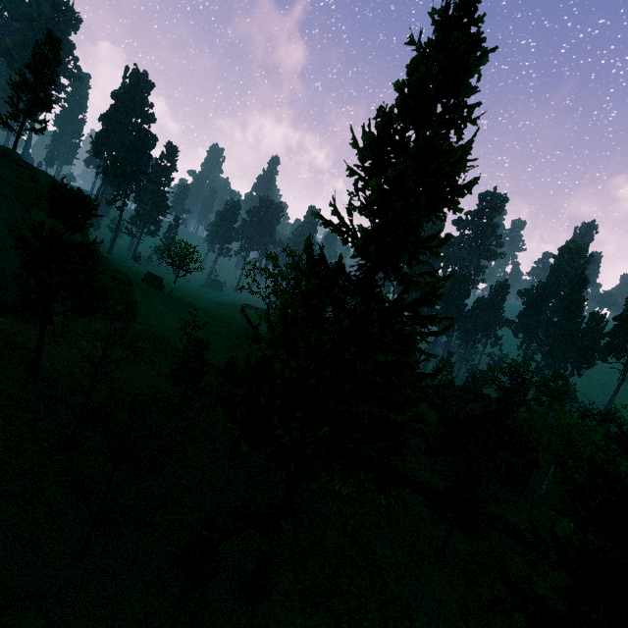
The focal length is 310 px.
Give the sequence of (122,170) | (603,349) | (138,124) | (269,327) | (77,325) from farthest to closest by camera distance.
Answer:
1. (138,124)
2. (603,349)
3. (122,170)
4. (77,325)
5. (269,327)

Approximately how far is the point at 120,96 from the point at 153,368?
76347 millimetres

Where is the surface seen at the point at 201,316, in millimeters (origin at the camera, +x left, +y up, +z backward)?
(19456, -425, -54375)

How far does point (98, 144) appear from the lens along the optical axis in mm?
72125

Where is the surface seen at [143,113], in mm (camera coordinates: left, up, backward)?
(41647, 49088, -76812)

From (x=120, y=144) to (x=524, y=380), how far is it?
96017 mm

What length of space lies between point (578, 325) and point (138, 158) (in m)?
110

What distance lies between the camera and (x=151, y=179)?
74062mm

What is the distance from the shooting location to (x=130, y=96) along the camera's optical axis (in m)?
75.0

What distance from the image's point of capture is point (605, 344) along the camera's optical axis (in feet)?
235

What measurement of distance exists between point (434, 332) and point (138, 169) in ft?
277

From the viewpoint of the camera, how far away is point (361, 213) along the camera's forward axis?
13.5m

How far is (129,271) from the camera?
58.6 meters

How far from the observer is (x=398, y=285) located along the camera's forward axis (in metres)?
13.2

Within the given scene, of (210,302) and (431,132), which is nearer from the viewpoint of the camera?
(431,132)

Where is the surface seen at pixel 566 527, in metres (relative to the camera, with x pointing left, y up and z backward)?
(-10.68, -9.02, -13.27)

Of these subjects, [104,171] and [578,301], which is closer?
[104,171]

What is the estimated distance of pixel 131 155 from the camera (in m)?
70.8

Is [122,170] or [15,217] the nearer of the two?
[15,217]

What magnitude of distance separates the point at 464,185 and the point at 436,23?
19.4 ft

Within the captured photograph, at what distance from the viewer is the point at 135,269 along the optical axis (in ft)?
241

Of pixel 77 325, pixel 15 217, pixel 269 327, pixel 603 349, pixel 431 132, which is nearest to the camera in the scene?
pixel 431 132

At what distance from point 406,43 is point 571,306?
283 ft
